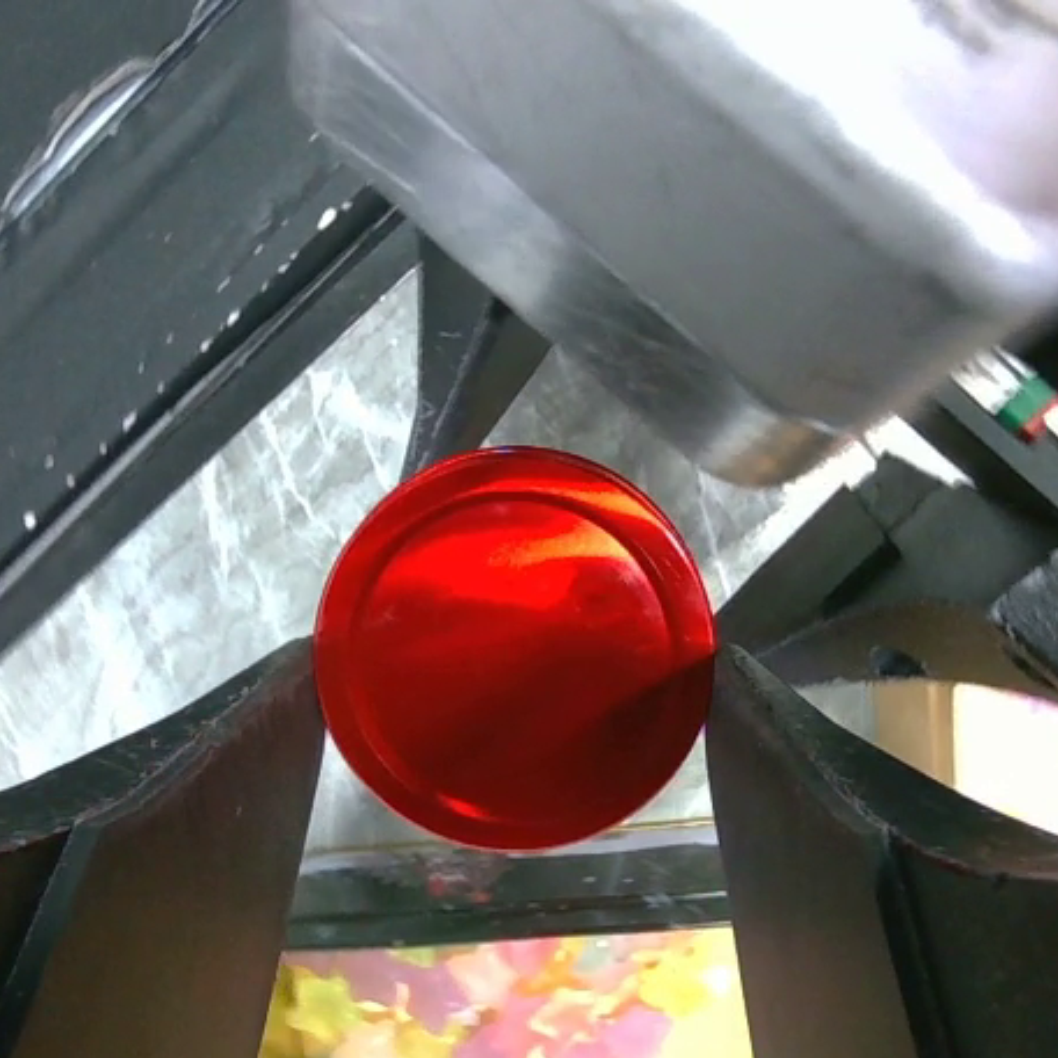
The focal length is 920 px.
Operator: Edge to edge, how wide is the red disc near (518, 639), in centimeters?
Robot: 6.0
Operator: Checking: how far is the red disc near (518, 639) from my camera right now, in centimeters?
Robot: 13.8
